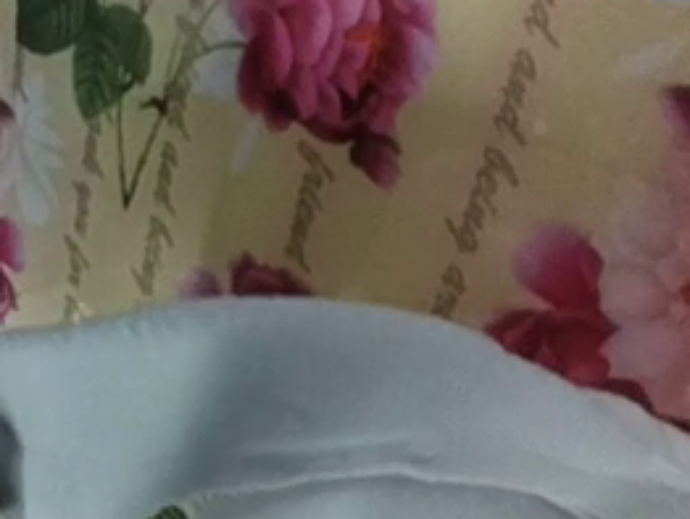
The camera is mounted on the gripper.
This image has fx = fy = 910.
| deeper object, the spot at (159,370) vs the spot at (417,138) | The spot at (417,138). |
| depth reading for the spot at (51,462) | 3.2in. |
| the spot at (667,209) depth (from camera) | 3.6in. |
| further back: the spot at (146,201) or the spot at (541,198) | The spot at (146,201). |
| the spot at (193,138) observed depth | 4.7in. |
